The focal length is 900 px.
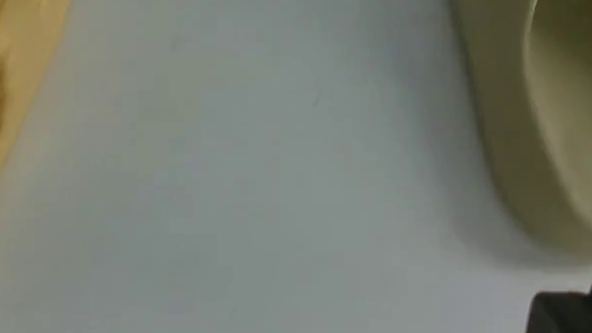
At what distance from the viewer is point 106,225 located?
38.7cm

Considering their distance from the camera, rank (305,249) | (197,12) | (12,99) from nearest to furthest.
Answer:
(12,99) → (305,249) → (197,12)

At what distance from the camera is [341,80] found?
467 mm

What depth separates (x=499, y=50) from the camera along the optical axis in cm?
47.1

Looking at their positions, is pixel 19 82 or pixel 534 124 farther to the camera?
pixel 534 124

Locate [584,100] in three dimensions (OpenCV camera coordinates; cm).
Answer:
(15.0, -3.4, 47.9)

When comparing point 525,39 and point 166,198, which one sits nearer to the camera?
point 166,198

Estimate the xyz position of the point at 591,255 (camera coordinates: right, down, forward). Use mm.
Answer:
(143, 43, 450)

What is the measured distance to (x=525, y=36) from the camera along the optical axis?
456mm

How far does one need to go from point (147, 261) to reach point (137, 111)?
0.078 metres

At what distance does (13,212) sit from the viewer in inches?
14.81

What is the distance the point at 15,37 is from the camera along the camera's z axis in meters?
0.361

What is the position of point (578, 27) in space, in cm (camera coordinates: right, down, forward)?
(15.4, -7.7, 50.3)

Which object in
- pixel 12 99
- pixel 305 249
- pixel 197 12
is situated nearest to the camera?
pixel 12 99

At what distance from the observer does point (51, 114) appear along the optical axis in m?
0.406

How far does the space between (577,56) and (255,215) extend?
0.207 metres

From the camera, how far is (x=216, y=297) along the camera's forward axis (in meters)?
0.384

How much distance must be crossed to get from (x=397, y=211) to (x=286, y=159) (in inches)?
2.32

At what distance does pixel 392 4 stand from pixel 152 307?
9.07 inches

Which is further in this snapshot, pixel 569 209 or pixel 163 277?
pixel 569 209

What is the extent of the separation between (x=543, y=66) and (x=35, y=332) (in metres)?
0.290

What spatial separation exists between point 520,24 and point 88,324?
0.846 ft

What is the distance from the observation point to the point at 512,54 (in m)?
0.460
